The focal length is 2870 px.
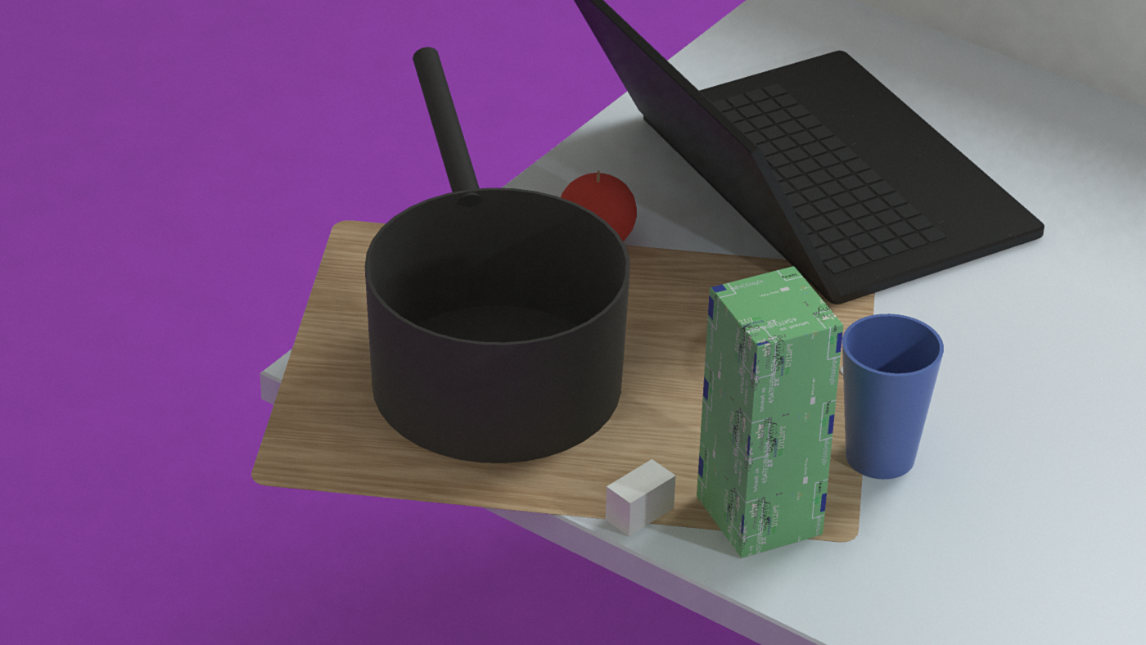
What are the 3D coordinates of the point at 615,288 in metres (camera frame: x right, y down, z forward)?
(0.033, -0.026, 2.217)

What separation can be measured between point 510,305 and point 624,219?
0.401ft

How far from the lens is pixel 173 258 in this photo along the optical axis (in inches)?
136.54

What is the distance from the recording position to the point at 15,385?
128.68 inches

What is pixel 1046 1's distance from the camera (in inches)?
101.32

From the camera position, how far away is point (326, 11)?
12.886ft

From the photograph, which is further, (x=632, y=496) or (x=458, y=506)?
(x=458, y=506)

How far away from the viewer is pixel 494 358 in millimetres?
2093

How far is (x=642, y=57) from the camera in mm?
2315

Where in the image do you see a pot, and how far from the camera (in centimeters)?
[494, 295], 229.9 centimeters

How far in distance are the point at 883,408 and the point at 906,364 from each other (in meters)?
0.063

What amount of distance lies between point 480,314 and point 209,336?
1110mm

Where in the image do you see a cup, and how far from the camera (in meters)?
[887, 391], 2.089 meters

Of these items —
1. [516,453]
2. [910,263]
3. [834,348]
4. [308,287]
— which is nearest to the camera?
[834,348]

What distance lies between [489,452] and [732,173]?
33.4cm

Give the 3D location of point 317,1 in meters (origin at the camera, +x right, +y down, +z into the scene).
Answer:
(-0.351, -0.441, 3.948)

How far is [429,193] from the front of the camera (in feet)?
11.770

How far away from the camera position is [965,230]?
2388 mm
